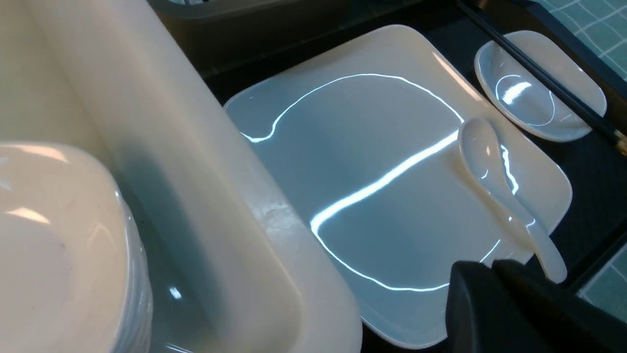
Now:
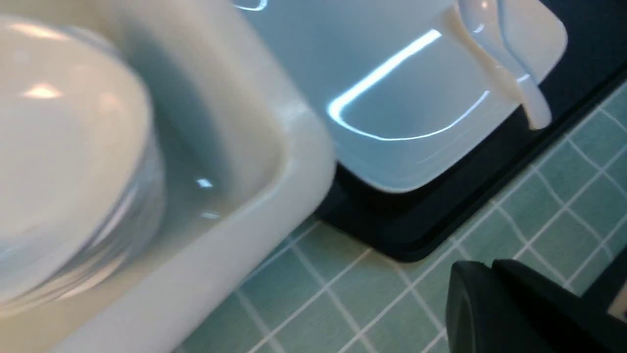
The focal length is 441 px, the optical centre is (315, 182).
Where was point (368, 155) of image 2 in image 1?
[375, 301]
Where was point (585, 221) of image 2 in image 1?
out of view
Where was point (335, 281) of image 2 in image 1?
out of view
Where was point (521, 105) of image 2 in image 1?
[535, 255]
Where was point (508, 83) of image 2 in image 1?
[519, 232]
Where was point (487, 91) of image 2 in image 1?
[499, 240]
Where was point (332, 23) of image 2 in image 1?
[340, 159]
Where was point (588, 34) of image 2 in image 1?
[590, 187]
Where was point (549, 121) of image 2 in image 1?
[565, 276]
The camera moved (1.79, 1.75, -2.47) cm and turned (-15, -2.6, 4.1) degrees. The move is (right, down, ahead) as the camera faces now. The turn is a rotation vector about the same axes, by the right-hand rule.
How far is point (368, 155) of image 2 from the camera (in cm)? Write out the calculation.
Match in image 1: (375, 301)
Lens distortion: small
With the camera's turn undone = (375, 301) rotated by (15, 2.6, -4.1) degrees = (397, 178)
Disparity in x = 397 - 368 = 29 px
Pixels from centre = 397 - 315 = 82 px
Depth = (focal length * move right - pixels from centre * move ahead) / disparity = (441 * 1.79 - 82 * (-2.47)) / 29 = (789.39 - (-202.54)) / 29 = 991.93 / 29 = 34.2 cm
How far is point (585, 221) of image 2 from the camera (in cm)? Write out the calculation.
Match in image 1: out of view, so can't triangulate
Depth ≈ 35.9 cm
